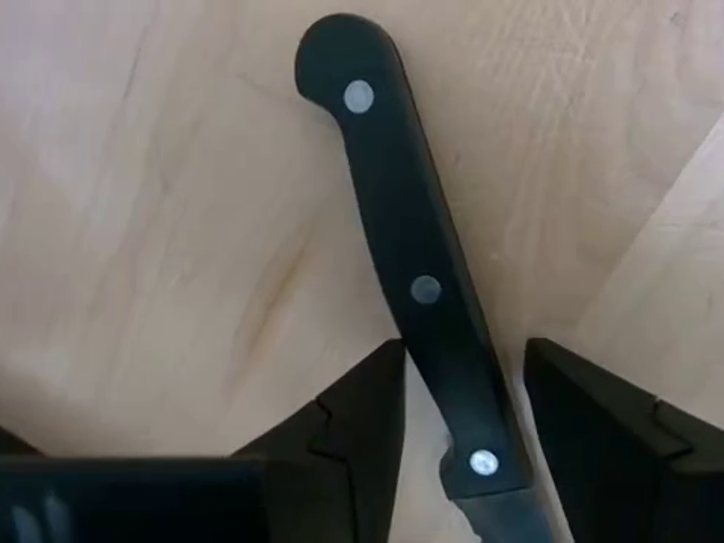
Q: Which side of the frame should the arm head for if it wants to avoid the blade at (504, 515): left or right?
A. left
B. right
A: A
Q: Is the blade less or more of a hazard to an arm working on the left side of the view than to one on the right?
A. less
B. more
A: A
